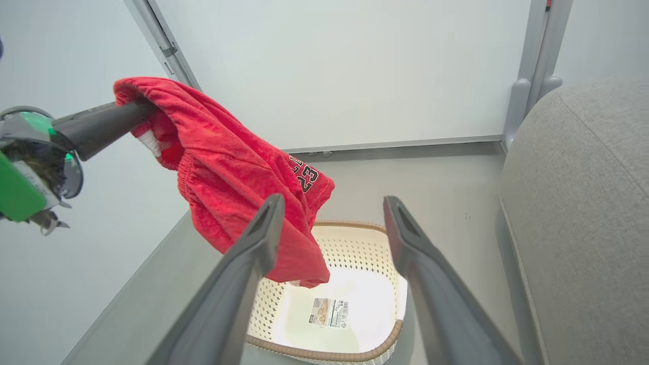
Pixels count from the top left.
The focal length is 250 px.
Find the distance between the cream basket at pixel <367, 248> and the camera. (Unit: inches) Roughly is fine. 20 in
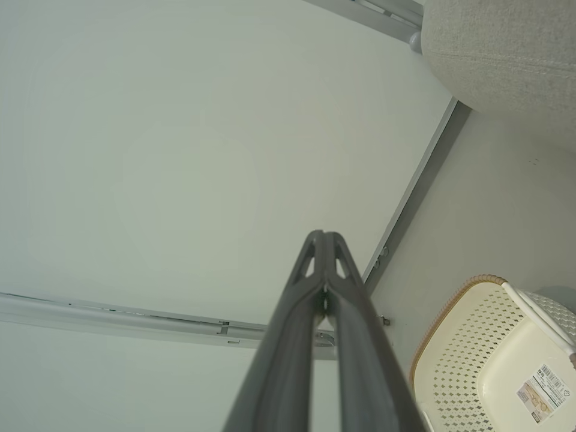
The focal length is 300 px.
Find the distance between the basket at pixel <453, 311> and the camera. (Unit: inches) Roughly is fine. 18 in
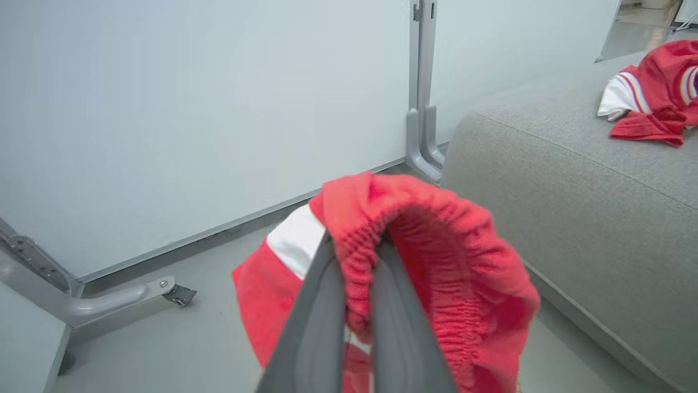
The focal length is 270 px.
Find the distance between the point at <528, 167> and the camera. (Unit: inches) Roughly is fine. 17 in
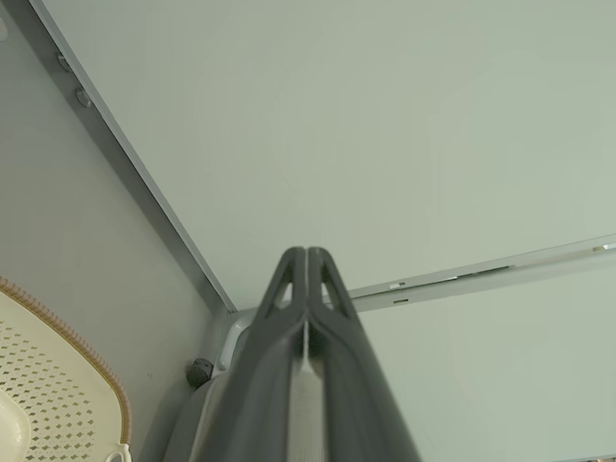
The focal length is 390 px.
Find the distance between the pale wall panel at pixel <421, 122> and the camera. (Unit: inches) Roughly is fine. 27 in
